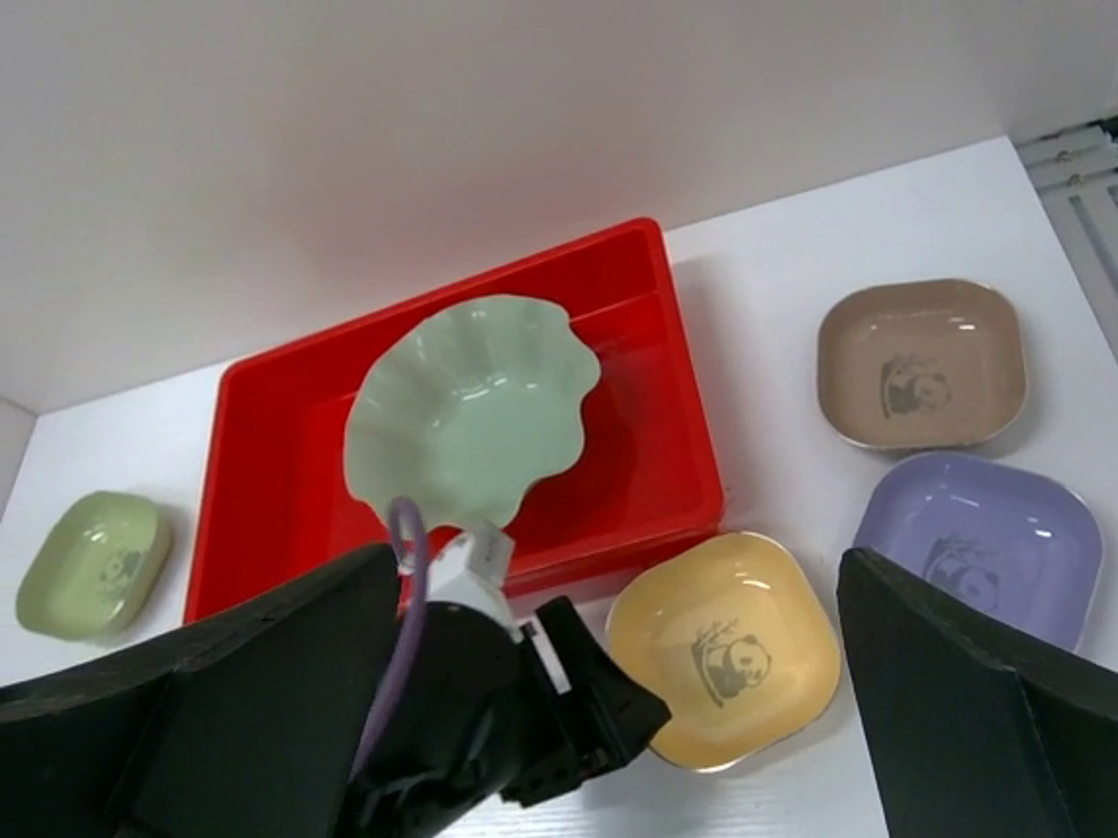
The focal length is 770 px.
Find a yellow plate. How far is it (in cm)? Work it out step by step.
Location: (725, 631)
Opposite edges: (678, 558), (770, 742)
Apparent size = √((770 - 678)² + (742 - 558)²) = 206 px
Physical size ≈ 13.7 cm
Distance from the camera = focal length × physical size / apparent size = 770 × 13.7 / 206 = 51.2 cm
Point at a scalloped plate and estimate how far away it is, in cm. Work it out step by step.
Location: (463, 416)
Opposite edges: (370, 505), (570, 329)
Apparent size = √((570 - 370)² + (505 - 329)²) = 266 px
Physical size ≈ 21.2 cm
Distance from the camera = focal length × physical size / apparent size = 770 × 21.2 / 266 = 61.4 cm
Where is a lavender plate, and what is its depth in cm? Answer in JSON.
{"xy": [985, 529], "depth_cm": 51.9}
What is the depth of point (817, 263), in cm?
66.4
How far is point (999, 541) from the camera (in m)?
0.513
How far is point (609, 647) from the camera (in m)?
0.537
